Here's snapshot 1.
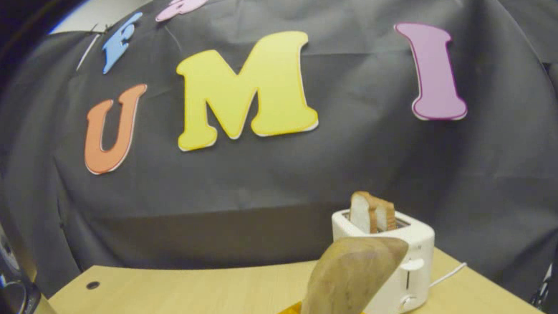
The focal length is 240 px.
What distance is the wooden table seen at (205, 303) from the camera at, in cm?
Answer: about 38.0 cm
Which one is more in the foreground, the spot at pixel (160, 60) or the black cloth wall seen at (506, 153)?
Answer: the black cloth wall seen at (506, 153)
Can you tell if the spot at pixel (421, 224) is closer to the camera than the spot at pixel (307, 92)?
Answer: yes
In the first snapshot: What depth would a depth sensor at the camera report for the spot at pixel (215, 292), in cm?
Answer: about 42.8 cm
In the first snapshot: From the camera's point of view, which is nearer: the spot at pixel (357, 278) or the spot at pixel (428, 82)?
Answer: the spot at pixel (357, 278)
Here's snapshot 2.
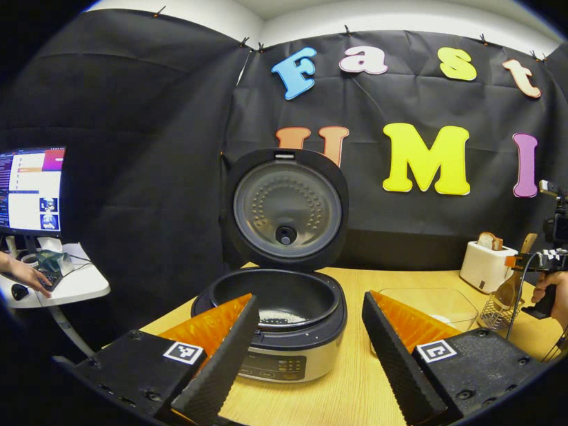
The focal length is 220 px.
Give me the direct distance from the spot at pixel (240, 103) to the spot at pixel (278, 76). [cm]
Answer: about 26.1 cm
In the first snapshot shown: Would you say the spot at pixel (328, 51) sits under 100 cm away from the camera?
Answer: yes
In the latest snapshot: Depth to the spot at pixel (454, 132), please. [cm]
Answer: about 56.5 cm
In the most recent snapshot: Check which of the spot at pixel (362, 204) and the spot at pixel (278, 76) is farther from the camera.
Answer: the spot at pixel (278, 76)
